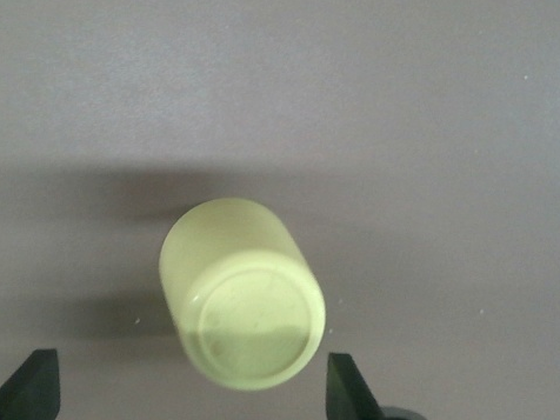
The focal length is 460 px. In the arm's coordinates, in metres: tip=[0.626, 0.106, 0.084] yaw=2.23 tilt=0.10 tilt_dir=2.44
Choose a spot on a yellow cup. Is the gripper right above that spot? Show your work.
Yellow cup: pixel (244, 297)
Where the gripper would land: (196, 354)
Gap right in the image ~ 0.018 m
Gap up in the image ~ 0.022 m
Image right, in the arm's axes = (cos(yaw), sin(yaw)) = (cos(2.23), sin(2.23)) = (-0.612, 0.790)
Image up, in the arm's axes = (-sin(yaw), cos(yaw)) = (-0.790, -0.612)
Move = gap right * image right + gap up * image up = 0.018 * (-0.612, 0.790) + 0.022 * (-0.790, -0.612) = (-0.028, 0.001) m
Target = tip + move = (0.626, 0.106) + (-0.028, 0.001) = (0.598, 0.107) m
Length of the move = sqrt((-0.028)**2 + 0.001**2) = 0.028 m
Lined up (within 0.02 m)? 0.028 >= 0.02, so no
